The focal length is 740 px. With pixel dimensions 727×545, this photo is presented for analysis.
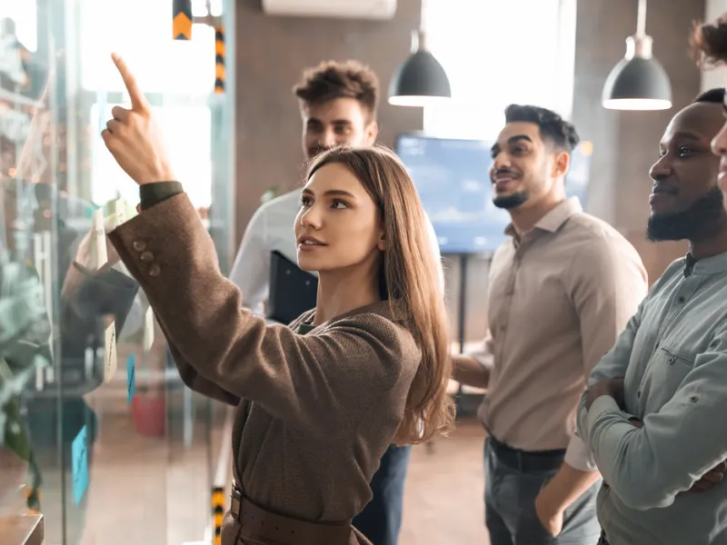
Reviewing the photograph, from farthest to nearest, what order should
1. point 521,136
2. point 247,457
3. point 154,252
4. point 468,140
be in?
point 468,140
point 521,136
point 247,457
point 154,252

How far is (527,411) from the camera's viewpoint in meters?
1.85

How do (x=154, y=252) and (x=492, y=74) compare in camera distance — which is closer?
(x=154, y=252)

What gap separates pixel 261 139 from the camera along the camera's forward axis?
5324 millimetres

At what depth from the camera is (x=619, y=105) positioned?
4.54m

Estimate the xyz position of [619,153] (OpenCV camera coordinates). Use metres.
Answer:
(1.97, -0.91, 5.66)

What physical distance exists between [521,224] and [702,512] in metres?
1.08

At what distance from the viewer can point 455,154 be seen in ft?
17.1

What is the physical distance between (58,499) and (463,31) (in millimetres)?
5373

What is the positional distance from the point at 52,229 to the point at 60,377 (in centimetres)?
19

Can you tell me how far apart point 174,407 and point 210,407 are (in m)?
0.48

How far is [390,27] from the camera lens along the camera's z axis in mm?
5398

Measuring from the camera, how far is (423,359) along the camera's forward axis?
45.4 inches

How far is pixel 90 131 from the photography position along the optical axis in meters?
1.13

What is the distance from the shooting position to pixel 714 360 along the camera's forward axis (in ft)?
3.21

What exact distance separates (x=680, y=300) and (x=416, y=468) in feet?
11.3

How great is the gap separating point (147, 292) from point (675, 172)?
887mm

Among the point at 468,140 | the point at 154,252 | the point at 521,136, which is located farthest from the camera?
the point at 468,140

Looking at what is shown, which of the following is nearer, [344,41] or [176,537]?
[176,537]

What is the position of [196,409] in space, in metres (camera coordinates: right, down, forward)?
(-0.62, 0.51, 2.72)

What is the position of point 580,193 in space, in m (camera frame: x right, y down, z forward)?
(1.61, -0.59, 5.45)

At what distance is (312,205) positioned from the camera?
3.76ft

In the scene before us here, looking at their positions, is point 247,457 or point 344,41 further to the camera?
point 344,41
